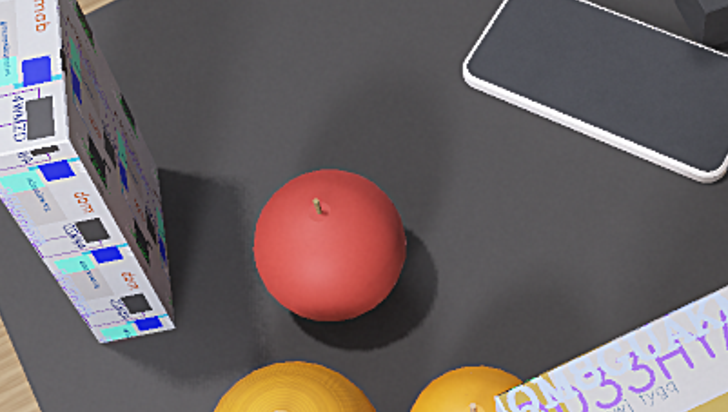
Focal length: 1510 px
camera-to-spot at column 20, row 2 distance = 61 cm.
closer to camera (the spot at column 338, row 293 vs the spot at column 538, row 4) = The spot at column 338, row 293.
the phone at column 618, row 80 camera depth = 76 cm.
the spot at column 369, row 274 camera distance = 68 cm.
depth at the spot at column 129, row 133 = 71 cm.
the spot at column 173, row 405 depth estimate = 71 cm.
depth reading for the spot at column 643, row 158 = 74 cm.
